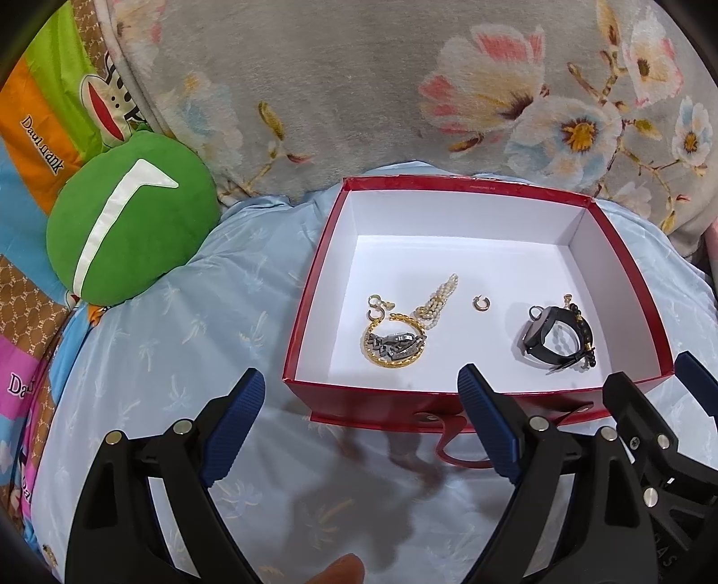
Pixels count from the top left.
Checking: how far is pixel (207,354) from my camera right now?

27.5 cm.

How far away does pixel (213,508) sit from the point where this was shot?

4.3 cm.

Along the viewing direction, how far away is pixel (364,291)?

30.9 cm.

